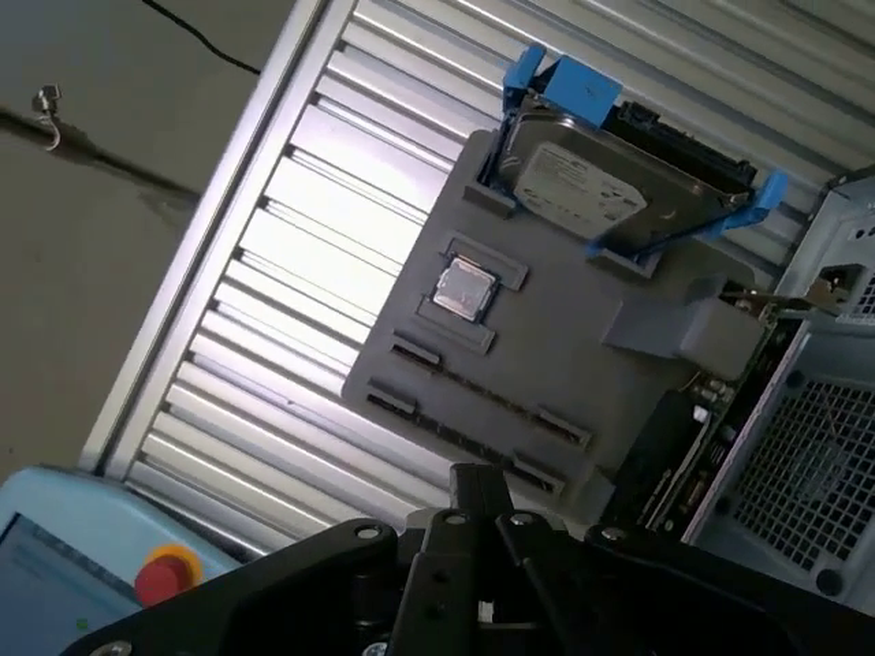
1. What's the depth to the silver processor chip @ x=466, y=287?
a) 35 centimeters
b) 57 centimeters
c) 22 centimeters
a
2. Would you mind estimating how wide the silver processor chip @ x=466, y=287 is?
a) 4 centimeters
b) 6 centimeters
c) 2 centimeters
a
